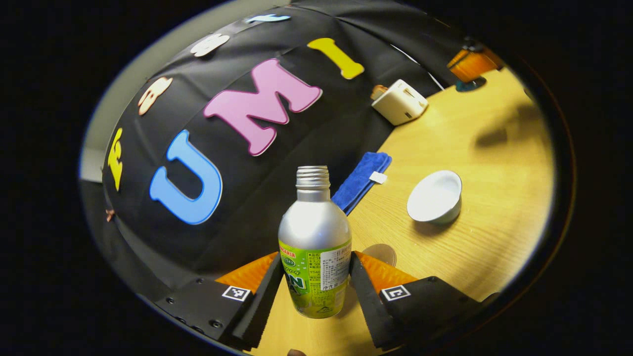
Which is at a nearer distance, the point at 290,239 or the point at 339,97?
the point at 290,239

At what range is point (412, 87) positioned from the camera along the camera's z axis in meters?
0.47

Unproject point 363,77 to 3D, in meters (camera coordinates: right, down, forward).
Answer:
(0.182, -0.458, 0.475)

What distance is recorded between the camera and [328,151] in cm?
49.9

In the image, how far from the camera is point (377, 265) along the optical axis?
102 mm

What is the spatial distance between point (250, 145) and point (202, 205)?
11.20 inches

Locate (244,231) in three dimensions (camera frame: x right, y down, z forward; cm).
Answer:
(-24.8, 19.6, 48.1)

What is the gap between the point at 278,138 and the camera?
453 mm

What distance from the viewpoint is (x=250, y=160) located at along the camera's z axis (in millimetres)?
443

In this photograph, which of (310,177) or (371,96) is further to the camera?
(371,96)

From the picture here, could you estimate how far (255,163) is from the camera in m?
0.45

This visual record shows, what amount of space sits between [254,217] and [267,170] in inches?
7.11

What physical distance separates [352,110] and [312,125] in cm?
16.1

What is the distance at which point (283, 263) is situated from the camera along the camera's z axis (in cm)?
11.4

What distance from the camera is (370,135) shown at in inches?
20.68

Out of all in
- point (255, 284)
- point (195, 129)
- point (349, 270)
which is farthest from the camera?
point (195, 129)

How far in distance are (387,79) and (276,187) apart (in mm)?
677
